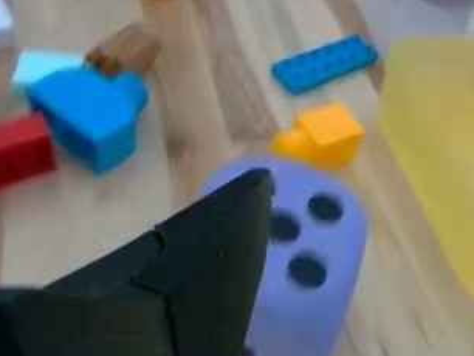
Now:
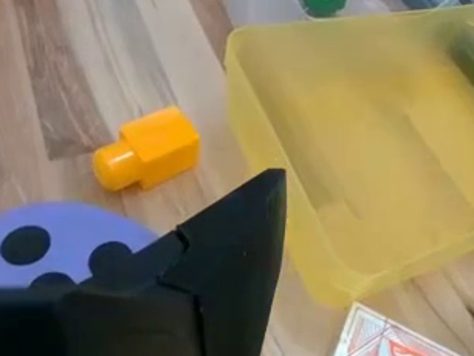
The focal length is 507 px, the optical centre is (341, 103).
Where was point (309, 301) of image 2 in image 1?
[462, 291]
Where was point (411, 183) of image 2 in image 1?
out of view
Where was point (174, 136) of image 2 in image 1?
[342, 128]
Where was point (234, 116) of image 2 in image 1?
[387, 119]
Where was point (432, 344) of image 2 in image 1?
out of view
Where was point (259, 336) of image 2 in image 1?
on the gripper
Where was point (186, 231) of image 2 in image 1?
on the gripper
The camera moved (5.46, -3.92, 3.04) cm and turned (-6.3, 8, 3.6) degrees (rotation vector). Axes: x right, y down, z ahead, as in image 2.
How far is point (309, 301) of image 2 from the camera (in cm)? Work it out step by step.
Same point in image 1: (462, 291)
Lens distortion: small
Corrected for the turn = (462, 291) rotated by (6.3, -8, -3.6) degrees = (396, 221)
Shift in x = 396 - 309 = 87 px
Pixels from centre = 396 - 341 = 55 px
Depth = (focal length * move right - pixels from centre * move ahead) / shift = (507 * 5.46 - 55 * 3.04) / 87 = (2768.22 - 167.2) / 87 = 2601.02 / 87 = 29.9 cm
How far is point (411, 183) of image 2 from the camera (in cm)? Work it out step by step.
Same point in image 1: out of view, so can't triangulate
Estimated depth ≈ 37.9 cm
